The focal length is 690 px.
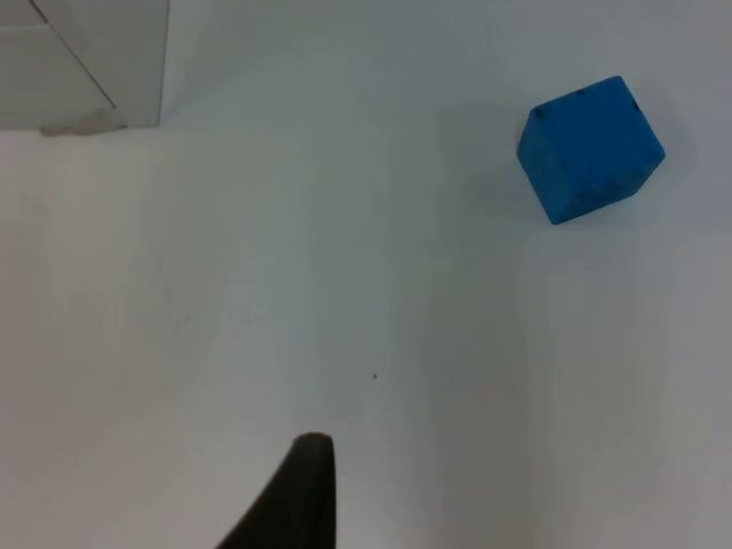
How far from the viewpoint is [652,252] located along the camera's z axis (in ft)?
1.251

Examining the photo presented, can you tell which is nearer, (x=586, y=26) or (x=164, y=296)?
(x=164, y=296)

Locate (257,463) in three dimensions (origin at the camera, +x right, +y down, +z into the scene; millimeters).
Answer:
(-55, 88, 362)

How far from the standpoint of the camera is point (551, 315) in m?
0.375

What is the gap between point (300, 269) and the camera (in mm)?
391

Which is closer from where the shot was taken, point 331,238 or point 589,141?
point 589,141

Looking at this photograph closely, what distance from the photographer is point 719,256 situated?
378 millimetres

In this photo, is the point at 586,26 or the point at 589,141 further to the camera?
the point at 586,26

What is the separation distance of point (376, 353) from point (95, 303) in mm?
161

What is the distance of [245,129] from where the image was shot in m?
0.419

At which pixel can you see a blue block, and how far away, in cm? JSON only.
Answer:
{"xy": [593, 148], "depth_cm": 34.5}

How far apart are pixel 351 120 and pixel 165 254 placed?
134 mm

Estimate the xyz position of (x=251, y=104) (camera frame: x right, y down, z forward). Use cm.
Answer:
(-6.9, -11.5, 42.4)

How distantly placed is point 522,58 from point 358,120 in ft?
0.344

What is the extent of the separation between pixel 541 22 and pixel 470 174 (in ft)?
0.361

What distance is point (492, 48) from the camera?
424 millimetres

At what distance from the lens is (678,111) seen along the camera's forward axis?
0.404 metres

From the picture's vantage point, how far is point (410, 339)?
0.376 metres
